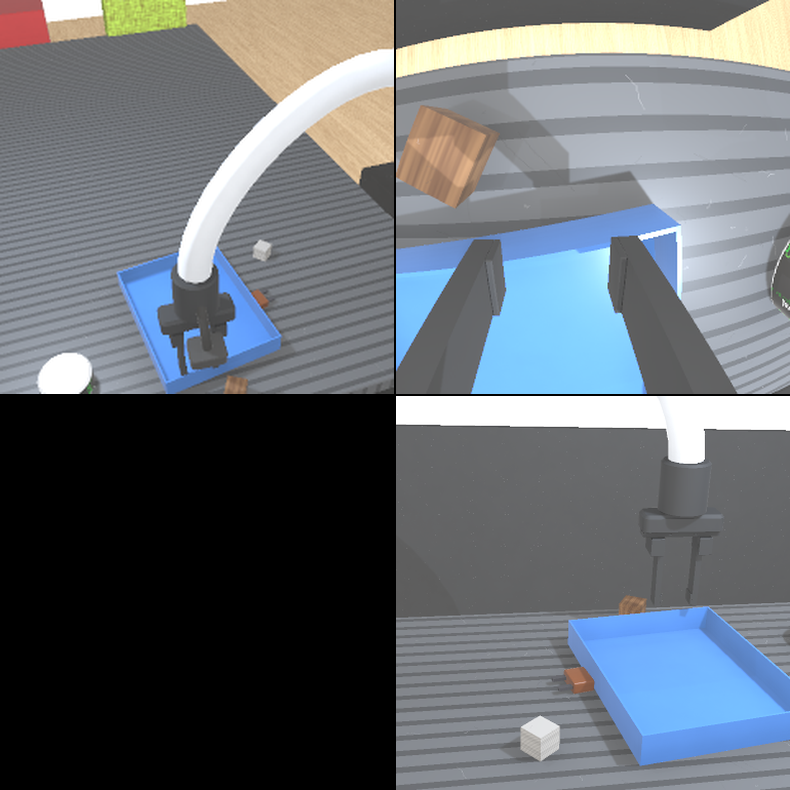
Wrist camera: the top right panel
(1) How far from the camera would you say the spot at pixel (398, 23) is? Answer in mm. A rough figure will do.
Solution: 484 millimetres
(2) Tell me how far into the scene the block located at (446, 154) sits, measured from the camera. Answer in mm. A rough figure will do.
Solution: 100 millimetres
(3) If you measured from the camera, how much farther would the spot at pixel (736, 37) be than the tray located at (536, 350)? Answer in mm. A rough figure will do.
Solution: 658 millimetres
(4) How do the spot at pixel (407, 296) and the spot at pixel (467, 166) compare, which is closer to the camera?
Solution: The spot at pixel (467, 166)
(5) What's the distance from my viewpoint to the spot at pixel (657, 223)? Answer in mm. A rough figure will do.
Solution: 126 millimetres
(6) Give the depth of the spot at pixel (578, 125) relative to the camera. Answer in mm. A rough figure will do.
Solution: 137 millimetres
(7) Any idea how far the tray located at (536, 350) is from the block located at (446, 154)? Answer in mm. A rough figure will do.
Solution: 138 millimetres
